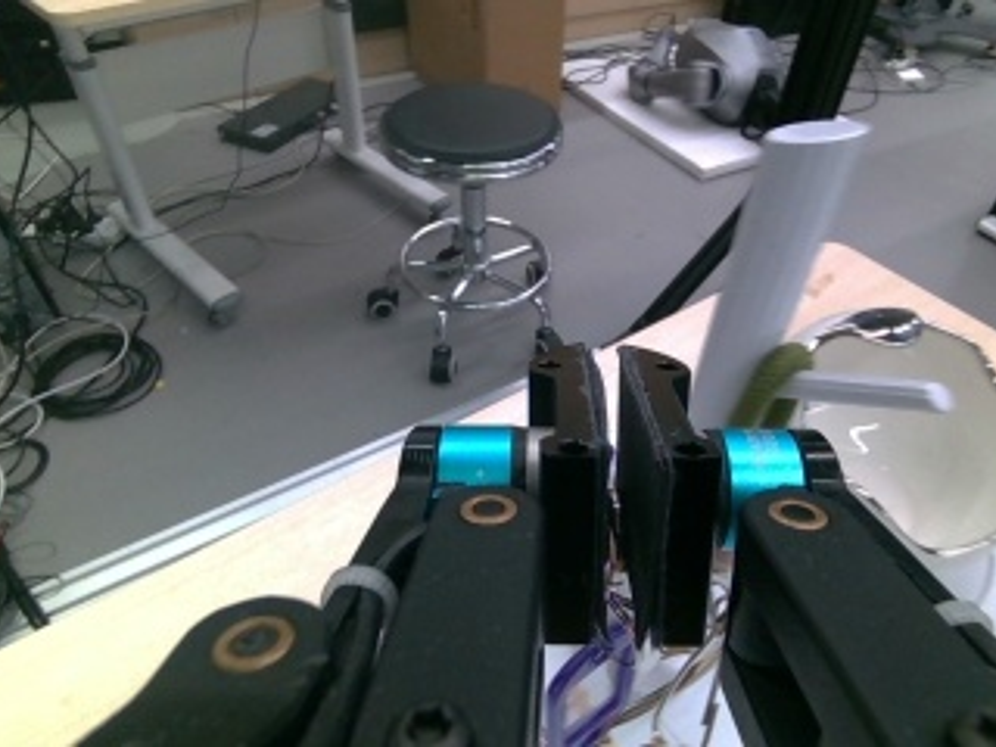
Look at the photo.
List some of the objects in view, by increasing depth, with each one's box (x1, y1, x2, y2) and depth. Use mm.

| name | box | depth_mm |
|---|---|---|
| white cylindrical tube | [691, 118, 868, 430] | 143 |
| black round stool | [367, 84, 563, 383] | 1113 |
| black cable | [31, 333, 162, 420] | 1289 |
| black flat box | [218, 78, 333, 153] | 2054 |

